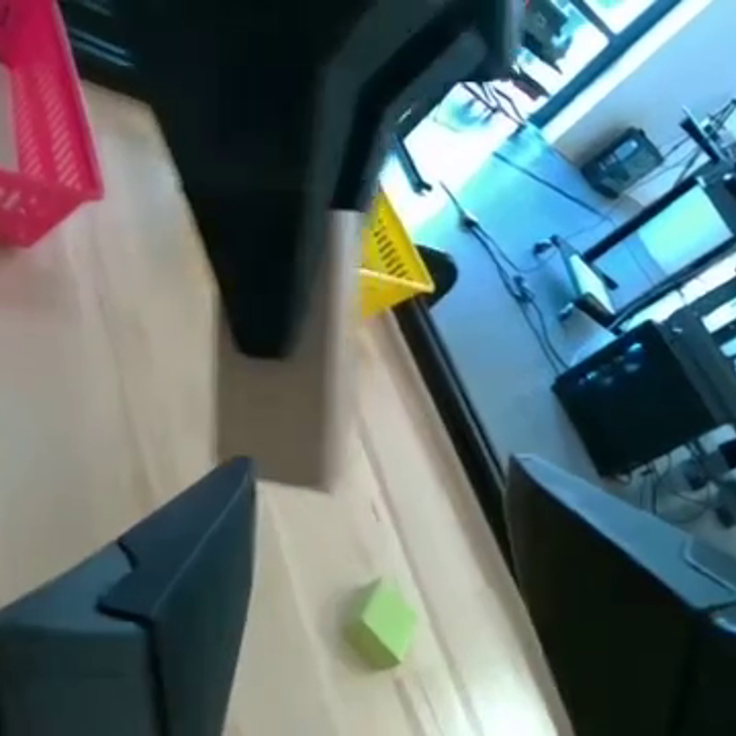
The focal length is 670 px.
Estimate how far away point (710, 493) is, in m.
3.125
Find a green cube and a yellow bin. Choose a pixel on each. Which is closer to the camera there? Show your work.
Green cube: at (383, 624), depth ≈ 32.4 cm
Yellow bin: at (397, 279), depth ≈ 44.5 cm
Comparison: 32.4 < 44.5
Answer: green cube
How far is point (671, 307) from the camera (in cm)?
345.3
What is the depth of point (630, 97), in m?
4.675
